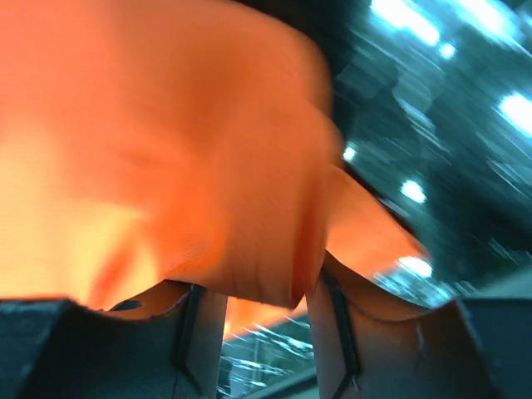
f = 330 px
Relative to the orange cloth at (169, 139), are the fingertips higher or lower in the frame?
In the frame, the fingertips appear lower than the orange cloth at (169, 139).
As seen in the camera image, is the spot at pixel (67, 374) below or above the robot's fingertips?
In the camera image, the spot at pixel (67, 374) is below the robot's fingertips.
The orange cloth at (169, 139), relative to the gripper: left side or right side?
That's left.
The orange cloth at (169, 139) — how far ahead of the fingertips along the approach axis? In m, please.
Roughly 0.018 meters.
